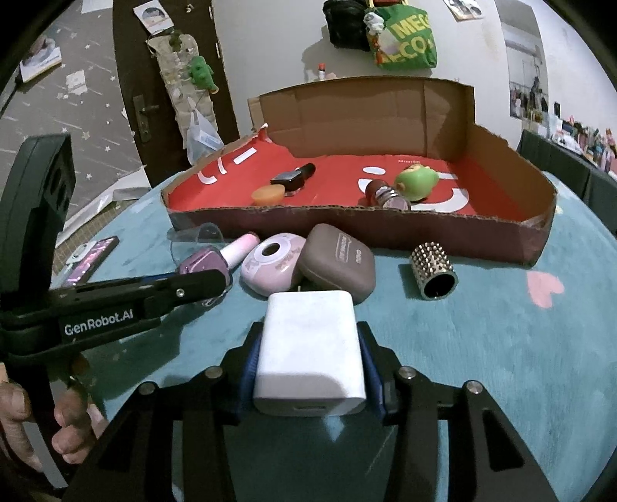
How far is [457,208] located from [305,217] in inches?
6.33

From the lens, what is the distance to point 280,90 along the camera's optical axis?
1.059ft

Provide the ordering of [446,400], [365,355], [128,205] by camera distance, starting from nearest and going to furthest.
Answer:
[446,400] < [365,355] < [128,205]

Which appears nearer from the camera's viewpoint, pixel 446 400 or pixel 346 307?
pixel 446 400

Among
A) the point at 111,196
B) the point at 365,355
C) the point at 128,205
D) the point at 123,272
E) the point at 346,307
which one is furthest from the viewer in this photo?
the point at 128,205

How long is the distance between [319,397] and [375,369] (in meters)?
0.023

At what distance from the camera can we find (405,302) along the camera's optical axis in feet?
0.448

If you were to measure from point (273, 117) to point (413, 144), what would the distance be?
24.8cm

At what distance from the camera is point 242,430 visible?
9.2 cm

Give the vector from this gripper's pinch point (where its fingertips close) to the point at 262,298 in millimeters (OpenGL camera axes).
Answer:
(-33, 16, -29)

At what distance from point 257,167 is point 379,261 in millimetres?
260

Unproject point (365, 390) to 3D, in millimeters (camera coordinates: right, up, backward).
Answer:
(22, -47, -81)

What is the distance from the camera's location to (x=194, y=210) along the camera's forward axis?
0.198 metres

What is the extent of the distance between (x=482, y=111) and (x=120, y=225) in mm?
1586

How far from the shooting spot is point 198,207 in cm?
25.2

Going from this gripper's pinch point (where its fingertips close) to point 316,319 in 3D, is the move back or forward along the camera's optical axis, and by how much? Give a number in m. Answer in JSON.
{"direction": "back", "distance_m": 0.025}

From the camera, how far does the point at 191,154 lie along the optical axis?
104.8 centimetres

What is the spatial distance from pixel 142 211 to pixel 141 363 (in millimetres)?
385

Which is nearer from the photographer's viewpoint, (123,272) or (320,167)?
(123,272)

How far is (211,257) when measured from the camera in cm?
15.3

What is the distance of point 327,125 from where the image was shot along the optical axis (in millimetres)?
345

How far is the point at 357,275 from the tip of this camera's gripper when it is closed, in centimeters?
4.2

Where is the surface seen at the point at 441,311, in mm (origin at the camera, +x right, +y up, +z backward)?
(80, -26, -126)

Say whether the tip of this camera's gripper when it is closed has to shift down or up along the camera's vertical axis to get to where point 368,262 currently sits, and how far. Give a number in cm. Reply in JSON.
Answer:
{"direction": "up", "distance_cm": 4.0}

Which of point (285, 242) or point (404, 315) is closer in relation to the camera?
point (404, 315)

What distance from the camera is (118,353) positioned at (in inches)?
5.19

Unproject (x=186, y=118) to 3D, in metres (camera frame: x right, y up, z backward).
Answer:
(-0.652, 0.794, -0.946)
